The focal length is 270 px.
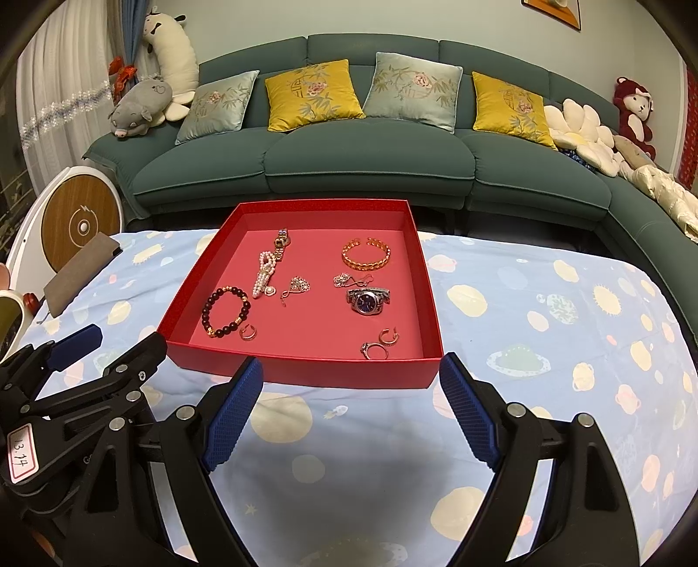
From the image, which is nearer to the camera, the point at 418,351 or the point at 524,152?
the point at 418,351

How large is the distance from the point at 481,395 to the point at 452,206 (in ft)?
3.037

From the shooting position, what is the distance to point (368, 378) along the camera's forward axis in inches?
7.55

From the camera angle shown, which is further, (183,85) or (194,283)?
(183,85)

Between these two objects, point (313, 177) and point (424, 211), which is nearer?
point (313, 177)

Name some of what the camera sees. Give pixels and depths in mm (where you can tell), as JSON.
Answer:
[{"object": "pearl bracelet", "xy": [264, 273]}, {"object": "brown pouch", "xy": [80, 273]}, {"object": "dark bead bracelet", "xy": [225, 312]}, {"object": "gold cuff", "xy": [365, 254], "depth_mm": 334}, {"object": "shallow red tray", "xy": [306, 371], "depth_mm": 189}, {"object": "steel watch", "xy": [368, 299], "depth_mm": 261}]

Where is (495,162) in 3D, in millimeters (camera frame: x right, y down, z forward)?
(486, -402, 731)

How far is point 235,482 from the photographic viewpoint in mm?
147

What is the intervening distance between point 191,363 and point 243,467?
10.3cm

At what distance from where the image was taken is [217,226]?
116.2cm

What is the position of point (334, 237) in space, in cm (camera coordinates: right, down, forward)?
(-2.0, -6.3, 36.3)

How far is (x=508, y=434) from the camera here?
63 millimetres

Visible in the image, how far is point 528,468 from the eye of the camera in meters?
0.045

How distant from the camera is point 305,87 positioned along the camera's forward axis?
949 millimetres

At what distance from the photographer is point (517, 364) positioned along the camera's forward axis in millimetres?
212

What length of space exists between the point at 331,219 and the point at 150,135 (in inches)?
50.43

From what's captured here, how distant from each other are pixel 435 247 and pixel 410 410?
0.220 m

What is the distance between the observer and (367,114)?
3.381ft
